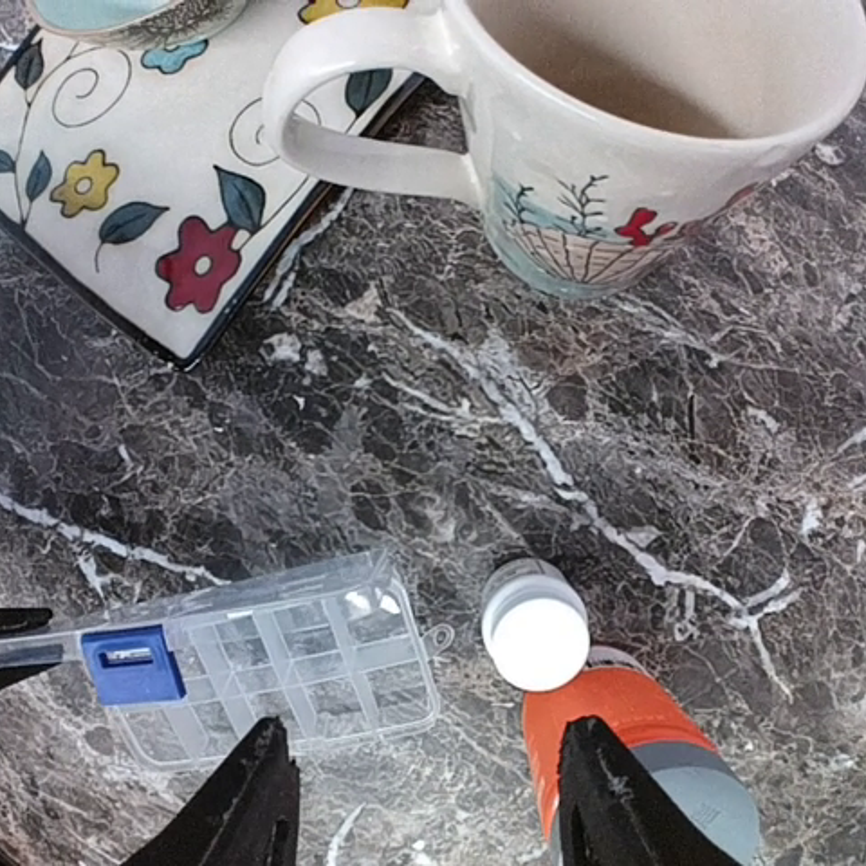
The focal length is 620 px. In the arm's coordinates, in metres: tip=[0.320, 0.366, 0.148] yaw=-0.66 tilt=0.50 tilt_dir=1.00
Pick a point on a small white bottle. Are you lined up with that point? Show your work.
Small white bottle: at (534, 623)
Where the gripper would land: (448, 591)
Error right in the picture ≈ 0.025 m
Error up in the picture ≈ 0.003 m
Picture right, in the arm's axes = (cos(yaw), sin(yaw)) = (cos(-0.66), sin(-0.66)) = (0.790, -0.613)
Picture up, in the arm's axes = (-sin(yaw), cos(yaw)) = (0.613, 0.790)
Move = error right * picture right + error up * picture up = 0.025 * (0.790, -0.613) + 0.003 * (0.613, 0.790) = (0.022, -0.013) m
New position = tip + move = (0.320, 0.366) + (0.022, -0.013) = (0.342, 0.353) m
Distance to move = sqrt(0.022^2 + (-0.013)^2) = 0.026 m
Lined up (within 0.02 m)? 0.026 >= 0.02, so no
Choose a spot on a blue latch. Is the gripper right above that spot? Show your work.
Blue latch: at (132, 666)
Where the gripper would land: (448, 591)
Error right in the picture ≈ -0.075 m
Error up in the picture ≈ -0.003 m
Picture right, in the arm's axes = (cos(yaw), sin(yaw)) = (cos(-0.66), sin(-0.66)) = (0.790, -0.613)
Picture up, in the arm's axes = (-sin(yaw), cos(yaw)) = (0.613, 0.790)
Move = error right * picture right + error up * picture up = -0.075 * (0.790, -0.613) + (-0.003) * (0.613, 0.790) = (-0.061, 0.044) m
New position = tip + move = (0.320, 0.366) + (-0.061, 0.044) = (0.259, 0.410) m
Distance to move = sqrt((-0.061)^2 + 0.044^2) = 0.075 m
Lined up (within 0.02 m)? 0.075 >= 0.02, so no
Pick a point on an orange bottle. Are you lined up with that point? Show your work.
Orange bottle: at (614, 690)
Where the gripper would land: (448, 591)
Error right in the picture ≈ 0.052 m
Error up in the picture ≈ -0.021 m
Picture right, in the arm's axes = (cos(yaw), sin(yaw)) = (cos(-0.66), sin(-0.66)) = (0.790, -0.613)
Picture up, in the arm's axes = (-sin(yaw), cos(yaw)) = (0.613, 0.790)
Move = error right * picture right + error up * picture up = 0.052 * (0.790, -0.613) + (-0.021) * (0.613, 0.790) = (0.028, -0.048) m
New position = tip + move = (0.320, 0.366) + (0.028, -0.048) = (0.348, 0.318) m
Distance to move = sqrt(0.028^2 + (-0.048)^2) = 0.056 m
Lined up (within 0.02 m)? 0.056 >= 0.02, so no
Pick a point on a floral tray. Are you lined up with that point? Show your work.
Floral tray: at (125, 166)
Where the gripper would land: (448, 591)
Error right in the picture ≈ -0.140 m
Error up in the picture ≈ 0.179 m
Picture right, in the arm's axes = (cos(yaw), sin(yaw)) = (cos(-0.66), sin(-0.66)) = (0.790, -0.613)
Picture up, in the arm's axes = (-sin(yaw), cos(yaw)) = (0.613, 0.790)
Move = error right * picture right + error up * picture up = -0.140 * (0.790, -0.613) + 0.179 * (0.613, 0.790) = (-0.001, 0.227) m
New position = tip + move = (0.320, 0.366) + (-0.001, 0.227) = (0.319, 0.593) m
Distance to move = sqrt((-0.001)^2 + 0.227^2) = 0.227 m
Lined up (within 0.02 m)? 0.227 >= 0.02, so no
